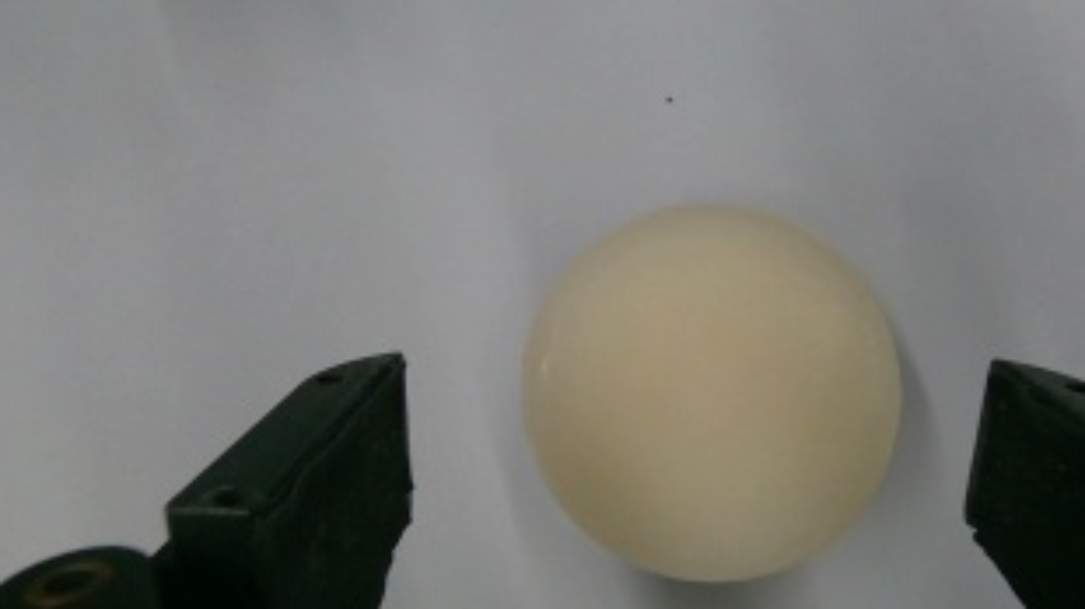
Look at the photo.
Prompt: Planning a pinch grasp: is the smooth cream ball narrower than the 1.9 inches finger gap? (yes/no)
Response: no

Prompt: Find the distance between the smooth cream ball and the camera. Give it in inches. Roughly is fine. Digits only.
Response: 5

